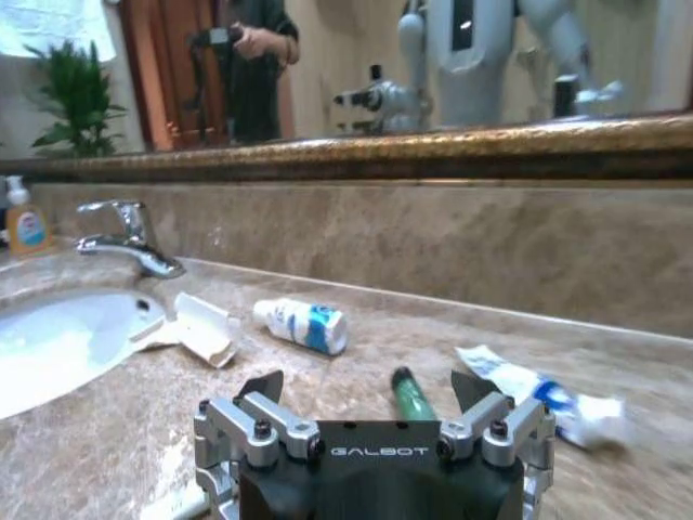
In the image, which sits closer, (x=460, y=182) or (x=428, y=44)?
(x=460, y=182)

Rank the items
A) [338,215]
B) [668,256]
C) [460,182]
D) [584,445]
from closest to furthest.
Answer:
[584,445], [668,256], [460,182], [338,215]

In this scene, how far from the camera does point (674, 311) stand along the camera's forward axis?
1.200 feet

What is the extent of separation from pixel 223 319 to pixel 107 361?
0.189 metres

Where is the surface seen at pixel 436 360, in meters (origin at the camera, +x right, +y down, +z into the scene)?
(0.100, 0.082, 0.403)

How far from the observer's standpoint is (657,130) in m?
0.338

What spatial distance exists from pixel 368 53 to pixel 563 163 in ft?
8.165

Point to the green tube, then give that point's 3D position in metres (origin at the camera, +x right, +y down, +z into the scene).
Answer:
[409, 395], at (0.055, 0.091, 0.326)

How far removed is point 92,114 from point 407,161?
4.260 ft

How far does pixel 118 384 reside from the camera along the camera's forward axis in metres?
0.429

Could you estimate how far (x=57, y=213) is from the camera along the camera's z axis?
1.077 meters

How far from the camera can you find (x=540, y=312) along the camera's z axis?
0.436 metres

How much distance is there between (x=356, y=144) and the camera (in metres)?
0.523

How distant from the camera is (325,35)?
2.329 metres

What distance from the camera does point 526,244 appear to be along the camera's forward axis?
1.415 ft

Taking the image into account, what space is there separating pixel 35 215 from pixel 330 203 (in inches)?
38.68

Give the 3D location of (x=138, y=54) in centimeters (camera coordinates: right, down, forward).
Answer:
(-100.8, -74.9, 165.7)

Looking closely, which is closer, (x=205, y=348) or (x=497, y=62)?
(x=205, y=348)
